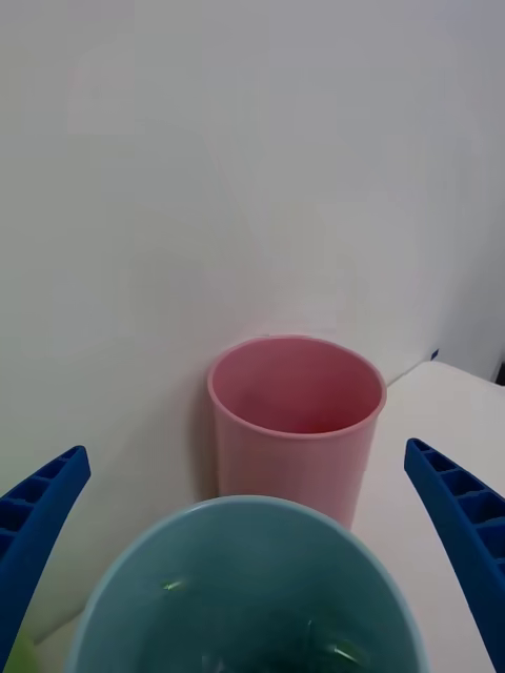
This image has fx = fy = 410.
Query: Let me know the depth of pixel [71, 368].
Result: 31.4 centimetres, roughly.
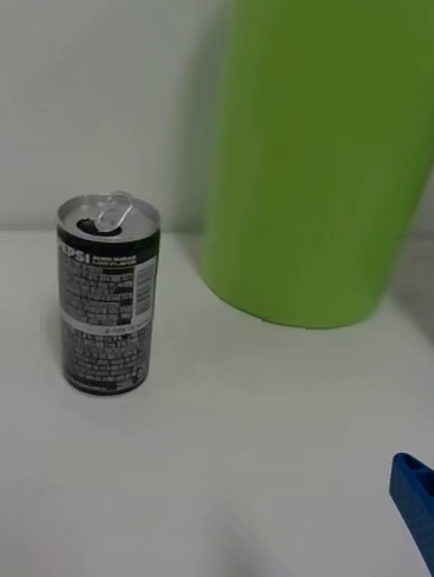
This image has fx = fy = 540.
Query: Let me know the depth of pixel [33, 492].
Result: 24.4 centimetres, roughly.
